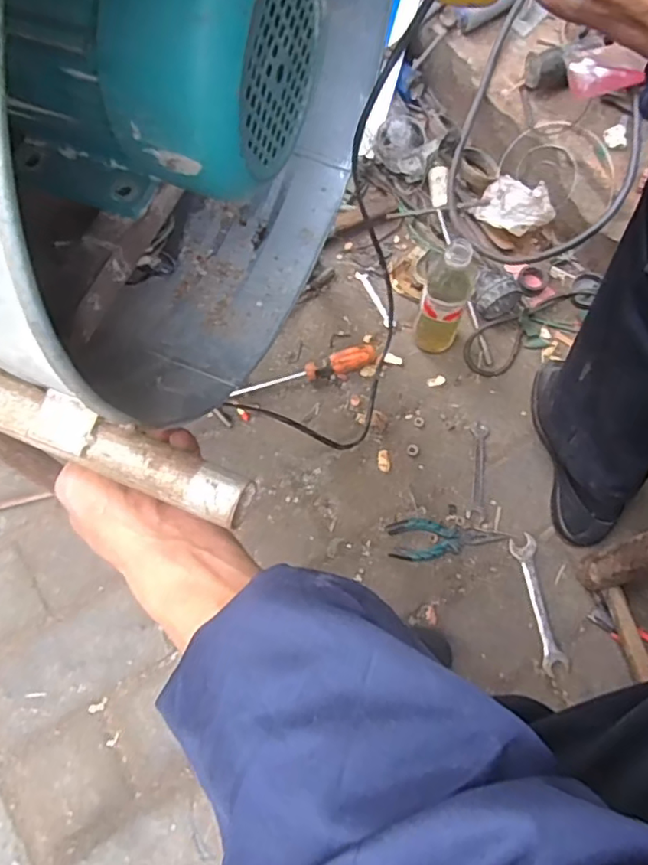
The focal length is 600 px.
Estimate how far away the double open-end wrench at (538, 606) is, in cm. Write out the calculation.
Edges: (515, 538), (554, 678)
True size parallel to the image plane: about 18.9 cm
Apparent size = sqrt((554 - 515)^2 + (678 - 538)^2) = 145 px
Depth = focal length * true size / apparent size = 600 * 18.9 / 145 = 78.2 cm
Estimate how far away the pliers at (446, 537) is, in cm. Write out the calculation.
Edges: (389, 556), (507, 540)
True size parallel to the image plane: about 16.3 cm
Apparent size = sqrt((507 - 389)^2 + (556 - 540)^2) = 119 px
Depth = focal length * true size / apparent size = 600 * 16.3 / 119 = 82.2 cm
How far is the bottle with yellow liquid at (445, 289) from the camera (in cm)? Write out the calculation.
Edges: (459, 238), (434, 355)
True size parallel to the image plane: about 16.6 cm
Apparent size = sqrt((459 - 434)^2 + (355 - 238)^2) = 120 px
Depth = focal length * true size / apparent size = 600 * 16.6 / 120 = 83.0 cm
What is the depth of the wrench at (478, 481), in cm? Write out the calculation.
Edges: (478, 423), (476, 527)
True size parallel to the image plane: about 14.9 cm
Apparent size = sqrt((478 - 476)^2 + (527 - 423)^2) = 104 px
Depth = focal length * true size / apparent size = 600 * 14.9 / 104 = 86.0 cm
